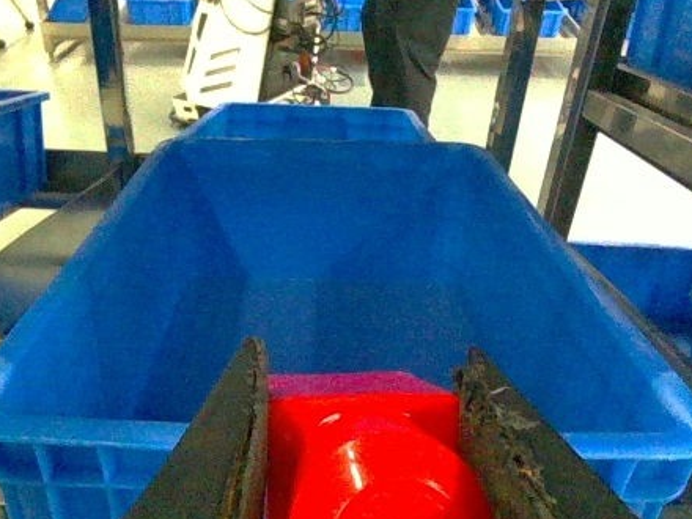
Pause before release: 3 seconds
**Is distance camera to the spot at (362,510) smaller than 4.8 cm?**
no

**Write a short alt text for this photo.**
Gripper holding a shiny red object at a blue bin.

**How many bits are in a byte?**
Eight bits

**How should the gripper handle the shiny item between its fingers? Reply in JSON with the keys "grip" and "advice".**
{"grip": "firm but gentle", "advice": "Keep even pressure from both sides, since the glossy surface may slip, and move it slowly."}

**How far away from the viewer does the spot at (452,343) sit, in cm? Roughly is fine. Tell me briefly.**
It's 61 cm away.

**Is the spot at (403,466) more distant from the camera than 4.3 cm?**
yes

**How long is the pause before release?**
3 seconds

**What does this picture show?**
A gripper's dark fingers are around a glossy red object in front of a blue plastic bin, with metal posts, more blue bins and part of a person behind.

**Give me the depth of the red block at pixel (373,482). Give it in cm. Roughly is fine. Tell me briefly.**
The red block at pixel (373,482) sits about 8 cm away.

